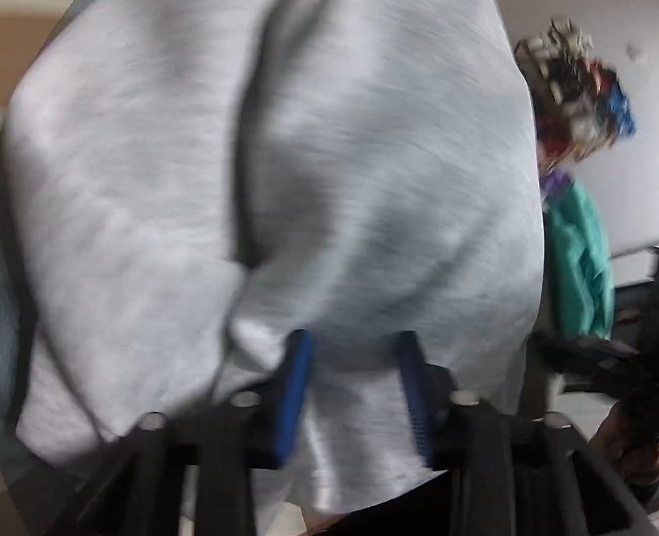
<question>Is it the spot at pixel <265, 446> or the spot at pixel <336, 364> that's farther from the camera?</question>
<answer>spot at pixel <336, 364></answer>
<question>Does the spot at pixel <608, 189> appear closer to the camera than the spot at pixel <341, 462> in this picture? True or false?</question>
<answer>False</answer>
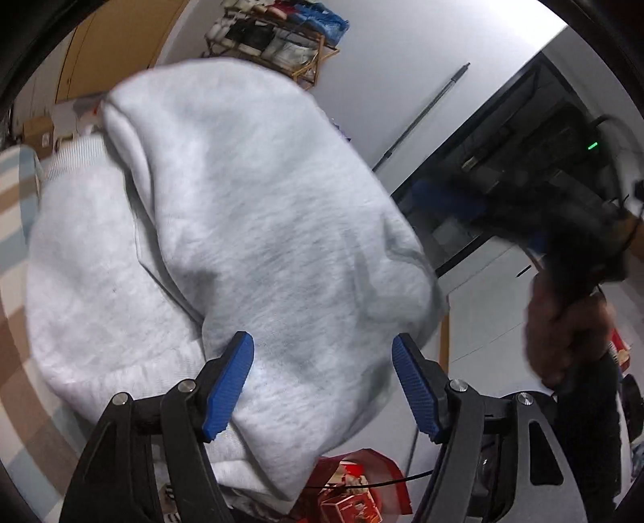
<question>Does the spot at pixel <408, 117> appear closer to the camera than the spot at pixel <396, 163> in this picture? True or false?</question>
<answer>True</answer>
